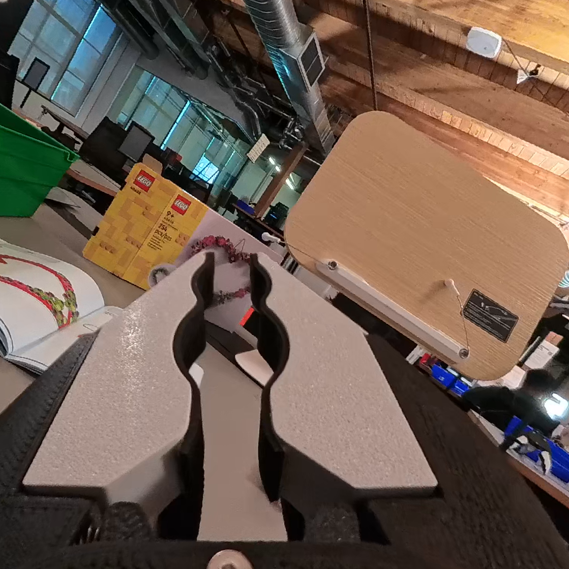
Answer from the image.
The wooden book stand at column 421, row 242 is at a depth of 553 millimeters.
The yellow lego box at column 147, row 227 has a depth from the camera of 507 millimeters.
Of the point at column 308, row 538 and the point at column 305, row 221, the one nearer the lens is the point at column 308, row 538.
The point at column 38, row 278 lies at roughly 315 millimeters from the camera.
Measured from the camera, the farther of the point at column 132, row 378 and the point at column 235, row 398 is the point at column 235, row 398.
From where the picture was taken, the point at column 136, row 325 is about 94 millimeters away.
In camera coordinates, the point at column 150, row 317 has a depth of 98 millimeters.
